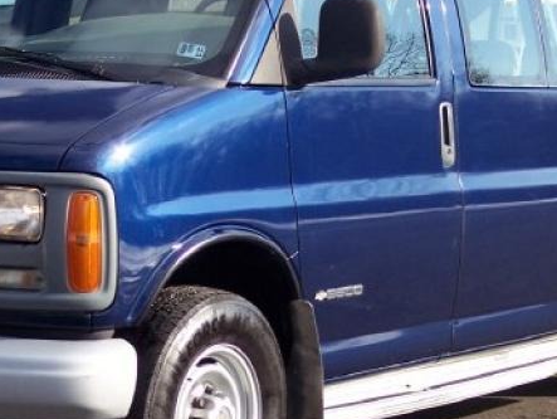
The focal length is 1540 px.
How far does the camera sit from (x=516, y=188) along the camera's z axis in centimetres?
628

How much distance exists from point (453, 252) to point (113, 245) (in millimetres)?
1918

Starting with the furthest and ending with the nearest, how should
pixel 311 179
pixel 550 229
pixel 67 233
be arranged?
pixel 550 229
pixel 311 179
pixel 67 233

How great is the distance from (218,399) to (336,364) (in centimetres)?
66

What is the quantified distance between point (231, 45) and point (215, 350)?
102cm

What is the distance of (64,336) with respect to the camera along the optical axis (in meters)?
4.40

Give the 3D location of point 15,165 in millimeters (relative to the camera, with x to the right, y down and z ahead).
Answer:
(-749, -125, 4353)

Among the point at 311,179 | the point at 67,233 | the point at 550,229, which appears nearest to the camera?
the point at 67,233

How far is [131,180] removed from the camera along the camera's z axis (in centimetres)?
442

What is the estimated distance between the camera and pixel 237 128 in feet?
16.1

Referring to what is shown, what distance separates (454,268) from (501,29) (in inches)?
44.1

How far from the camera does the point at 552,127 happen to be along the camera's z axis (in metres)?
6.61

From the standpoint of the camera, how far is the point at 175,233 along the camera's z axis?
181 inches

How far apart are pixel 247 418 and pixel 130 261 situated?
839mm

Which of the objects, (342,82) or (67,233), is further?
(342,82)

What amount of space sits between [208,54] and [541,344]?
2419mm

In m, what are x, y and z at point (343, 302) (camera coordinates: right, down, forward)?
(0.23, 0.33, 5.39)

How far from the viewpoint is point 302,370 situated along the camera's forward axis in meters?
5.18

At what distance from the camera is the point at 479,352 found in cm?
629

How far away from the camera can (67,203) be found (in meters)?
4.31

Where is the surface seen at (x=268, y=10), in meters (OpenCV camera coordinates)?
(-0.03, -0.68, 5.23)

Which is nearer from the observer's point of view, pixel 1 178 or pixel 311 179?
pixel 1 178
